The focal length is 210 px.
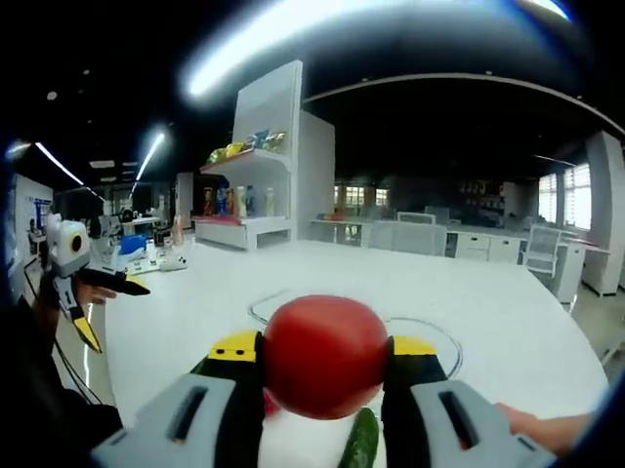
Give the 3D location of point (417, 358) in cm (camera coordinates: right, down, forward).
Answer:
(4.0, 5.3, 7.0)

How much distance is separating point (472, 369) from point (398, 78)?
3.013 meters

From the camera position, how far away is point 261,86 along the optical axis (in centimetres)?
131.0

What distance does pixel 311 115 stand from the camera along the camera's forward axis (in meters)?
3.235

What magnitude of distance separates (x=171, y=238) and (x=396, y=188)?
369.7 centimetres

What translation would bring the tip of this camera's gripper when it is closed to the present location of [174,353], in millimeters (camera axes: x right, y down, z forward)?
(-281, 161, 124)

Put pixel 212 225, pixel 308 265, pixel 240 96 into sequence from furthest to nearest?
pixel 240 96 > pixel 212 225 > pixel 308 265

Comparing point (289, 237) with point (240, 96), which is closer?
point (289, 237)

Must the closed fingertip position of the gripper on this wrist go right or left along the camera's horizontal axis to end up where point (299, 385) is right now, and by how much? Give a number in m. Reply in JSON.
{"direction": "left", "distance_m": 0.021}

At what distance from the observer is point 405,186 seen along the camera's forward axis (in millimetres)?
3629

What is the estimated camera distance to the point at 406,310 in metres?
0.451

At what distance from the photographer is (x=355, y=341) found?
0.251 feet

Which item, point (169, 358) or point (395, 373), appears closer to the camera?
point (395, 373)

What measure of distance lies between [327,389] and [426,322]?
0.295 meters

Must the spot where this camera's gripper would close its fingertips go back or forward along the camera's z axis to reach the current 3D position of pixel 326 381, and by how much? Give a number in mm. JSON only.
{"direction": "back", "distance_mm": 61}

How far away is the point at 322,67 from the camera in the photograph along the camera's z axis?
217.7 centimetres

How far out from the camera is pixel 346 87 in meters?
2.432

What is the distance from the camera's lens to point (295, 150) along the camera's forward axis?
1.260 metres

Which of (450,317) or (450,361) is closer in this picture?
(450,361)

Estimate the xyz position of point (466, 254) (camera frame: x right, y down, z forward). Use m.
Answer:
(1.613, 0.227, 1.900)

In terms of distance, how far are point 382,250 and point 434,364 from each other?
107.4cm

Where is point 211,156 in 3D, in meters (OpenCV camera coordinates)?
(-0.838, -0.590, 1.300)

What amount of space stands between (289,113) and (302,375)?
144.3cm

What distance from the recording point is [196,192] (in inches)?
209.80

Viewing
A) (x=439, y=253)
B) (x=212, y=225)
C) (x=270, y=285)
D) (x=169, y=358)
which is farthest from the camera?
(x=212, y=225)

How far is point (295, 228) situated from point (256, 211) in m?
0.301

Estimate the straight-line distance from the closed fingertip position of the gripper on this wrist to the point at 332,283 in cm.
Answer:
53.0
